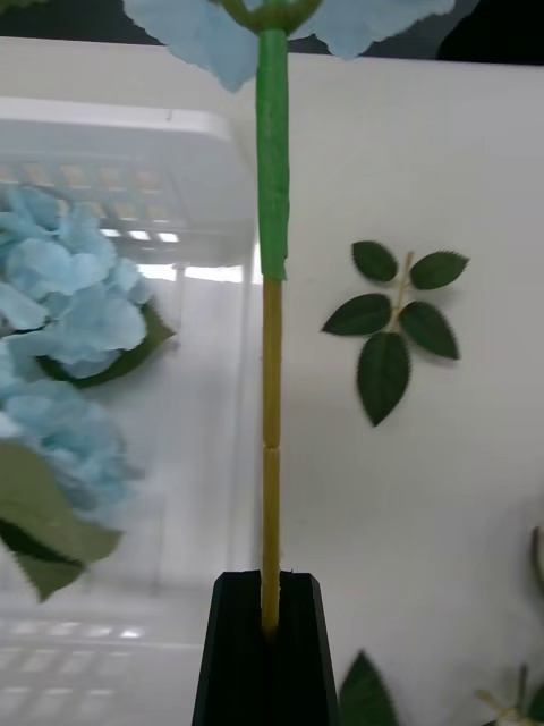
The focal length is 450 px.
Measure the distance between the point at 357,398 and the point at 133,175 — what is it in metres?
0.23

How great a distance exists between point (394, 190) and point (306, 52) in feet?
0.52

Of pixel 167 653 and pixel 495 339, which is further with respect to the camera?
pixel 495 339

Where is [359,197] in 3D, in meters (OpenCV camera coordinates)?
(0.079, -0.145, 0.389)

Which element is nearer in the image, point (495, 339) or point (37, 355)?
point (37, 355)

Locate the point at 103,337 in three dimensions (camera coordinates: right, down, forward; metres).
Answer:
(-0.112, -0.017, 0.300)

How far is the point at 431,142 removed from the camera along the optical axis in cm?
40.0

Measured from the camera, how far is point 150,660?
0.982 feet

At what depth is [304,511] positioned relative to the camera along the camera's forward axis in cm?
34.8

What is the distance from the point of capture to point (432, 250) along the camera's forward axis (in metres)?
0.38

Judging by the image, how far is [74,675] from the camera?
0.28 m

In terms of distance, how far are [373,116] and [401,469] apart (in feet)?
1.03

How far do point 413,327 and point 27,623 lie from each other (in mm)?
366

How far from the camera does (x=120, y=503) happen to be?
1.072 feet

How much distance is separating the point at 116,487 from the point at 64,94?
34.5 cm

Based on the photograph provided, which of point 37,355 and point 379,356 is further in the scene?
point 379,356

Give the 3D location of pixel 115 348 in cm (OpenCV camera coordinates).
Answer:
(-10.7, -1.0, 30.7)

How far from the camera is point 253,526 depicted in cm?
33.8

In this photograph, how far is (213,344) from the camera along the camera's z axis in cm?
35.7

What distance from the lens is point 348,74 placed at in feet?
1.33

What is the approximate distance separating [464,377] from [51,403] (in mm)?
313
